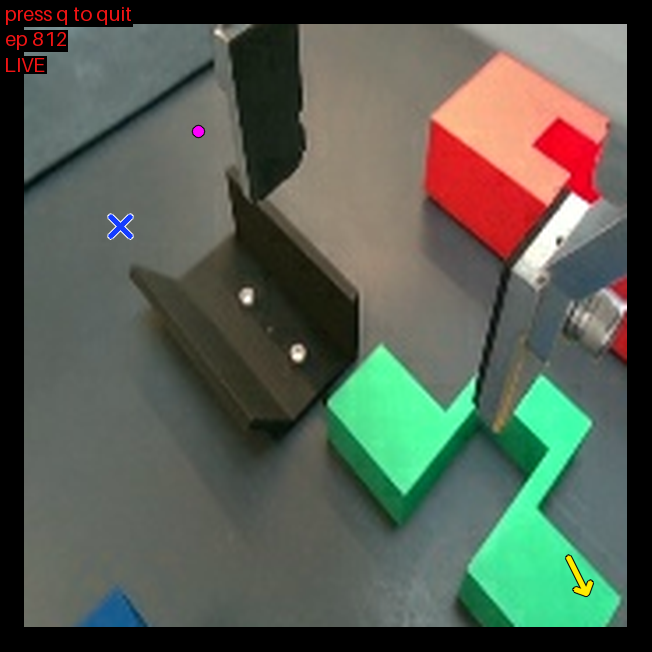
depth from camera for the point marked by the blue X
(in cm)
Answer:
The camera sees the point marked by the blue X at a depth of 42.3 centimetres.
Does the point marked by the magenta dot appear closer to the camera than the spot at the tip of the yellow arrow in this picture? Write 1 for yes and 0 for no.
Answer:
0
